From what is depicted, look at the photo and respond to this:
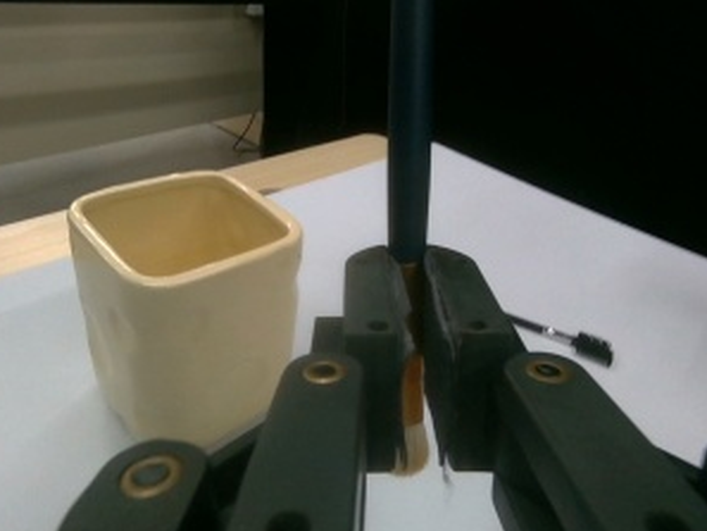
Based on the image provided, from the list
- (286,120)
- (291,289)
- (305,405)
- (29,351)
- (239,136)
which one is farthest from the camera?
(239,136)

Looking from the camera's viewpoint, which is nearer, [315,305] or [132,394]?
[132,394]

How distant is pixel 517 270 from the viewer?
44.0 centimetres

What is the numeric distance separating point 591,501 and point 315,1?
1441 mm

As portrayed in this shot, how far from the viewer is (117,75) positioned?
141.5cm

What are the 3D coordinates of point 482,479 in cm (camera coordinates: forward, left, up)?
(26.6, -6.6, -11.0)

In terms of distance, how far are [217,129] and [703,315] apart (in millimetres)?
1901

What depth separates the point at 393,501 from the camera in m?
0.250

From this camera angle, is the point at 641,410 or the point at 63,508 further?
the point at 641,410

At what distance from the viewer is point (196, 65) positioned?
159.8 cm

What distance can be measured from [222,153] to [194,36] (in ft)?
1.765

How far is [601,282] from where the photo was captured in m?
0.444

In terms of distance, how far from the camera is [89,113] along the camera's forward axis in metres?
1.400

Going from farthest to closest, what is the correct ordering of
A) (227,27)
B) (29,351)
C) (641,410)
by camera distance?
(227,27) > (641,410) > (29,351)

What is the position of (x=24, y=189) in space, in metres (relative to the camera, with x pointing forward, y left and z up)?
(1.443, 0.920, 0.214)

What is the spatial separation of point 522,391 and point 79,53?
1546mm

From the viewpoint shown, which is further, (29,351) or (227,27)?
(227,27)

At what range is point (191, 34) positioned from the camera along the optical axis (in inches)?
60.41

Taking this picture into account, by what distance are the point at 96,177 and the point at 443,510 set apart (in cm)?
165.2

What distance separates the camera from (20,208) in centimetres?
143.3

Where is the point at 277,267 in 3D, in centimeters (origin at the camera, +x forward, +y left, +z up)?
(22.2, 3.3, -0.1)

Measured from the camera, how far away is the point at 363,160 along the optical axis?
63.9 centimetres

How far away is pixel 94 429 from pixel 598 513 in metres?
0.266
